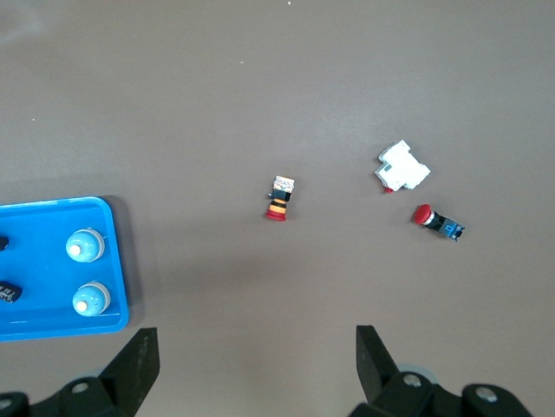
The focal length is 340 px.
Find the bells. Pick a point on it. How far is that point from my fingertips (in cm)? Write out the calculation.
Where the fingertips would meet: at (257, 332), depth ≈ 16.4 cm
Bells: at (85, 247), depth ≈ 60.6 cm
Forward = object depth − fingertip depth = 60.6 − 16.4 = 44.2 cm
Right of the fingertips ≈ -34.2 cm
Down from the fingertips ≈ 0.8 cm
Total distance = √(forward² + right² + down²) = √(44.2² + (-34.2)² + 0.8²) = 55.9 cm
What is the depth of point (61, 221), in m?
0.639
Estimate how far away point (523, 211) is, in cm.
59.7
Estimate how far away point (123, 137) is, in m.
0.618
